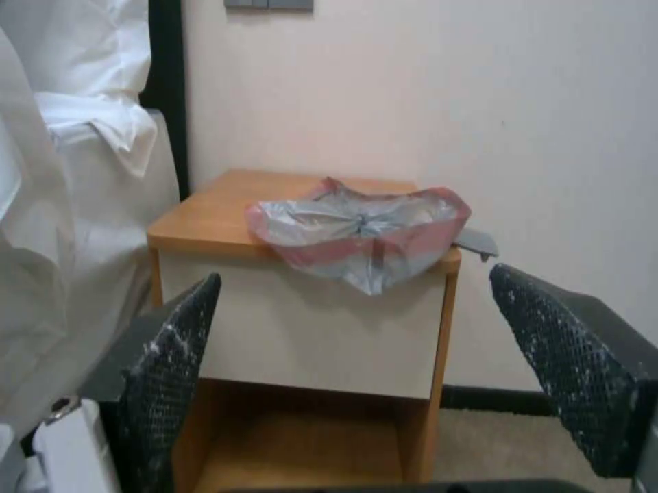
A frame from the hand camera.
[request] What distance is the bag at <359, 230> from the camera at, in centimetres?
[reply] 36.6 centimetres
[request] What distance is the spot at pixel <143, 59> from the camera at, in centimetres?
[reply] 54.1 centimetres
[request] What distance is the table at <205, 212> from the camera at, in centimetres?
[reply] 47.8 centimetres
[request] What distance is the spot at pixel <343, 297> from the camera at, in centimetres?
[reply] 41.8 centimetres
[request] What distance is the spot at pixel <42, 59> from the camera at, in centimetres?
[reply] 46.0 centimetres
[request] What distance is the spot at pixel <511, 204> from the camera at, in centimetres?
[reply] 67.5 centimetres
